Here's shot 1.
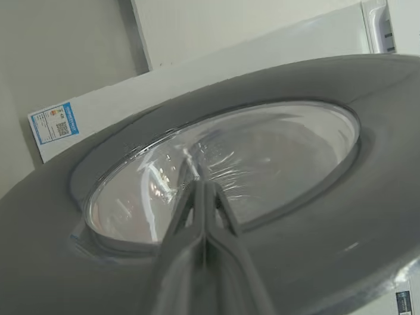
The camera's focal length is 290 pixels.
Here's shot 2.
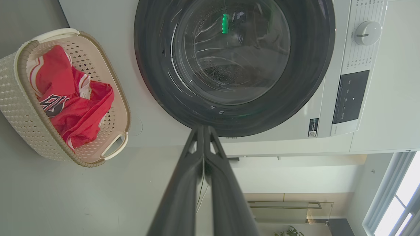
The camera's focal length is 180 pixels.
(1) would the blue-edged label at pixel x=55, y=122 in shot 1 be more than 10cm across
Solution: nope
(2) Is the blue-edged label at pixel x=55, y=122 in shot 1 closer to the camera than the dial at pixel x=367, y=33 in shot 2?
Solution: nope
